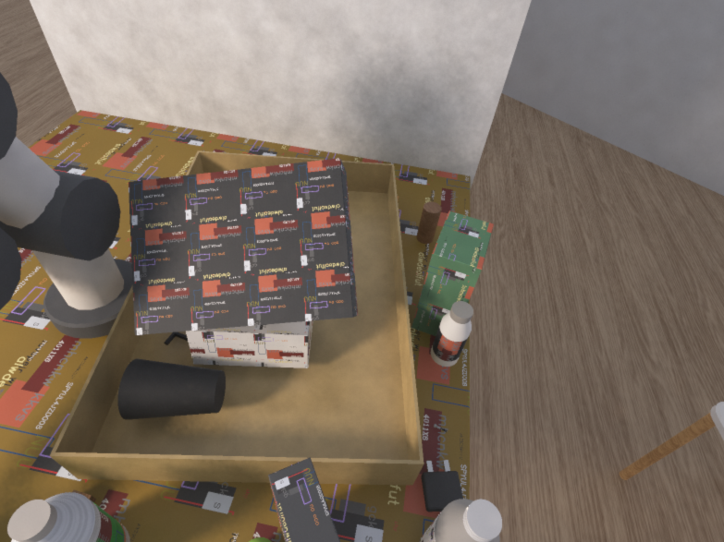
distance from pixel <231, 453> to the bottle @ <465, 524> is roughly 31 centimeters
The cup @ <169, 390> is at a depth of 52 centimeters.
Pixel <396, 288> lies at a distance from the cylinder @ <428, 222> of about 15 centimeters.
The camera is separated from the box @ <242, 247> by 53 centimeters.
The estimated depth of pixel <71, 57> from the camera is 98 centimeters.
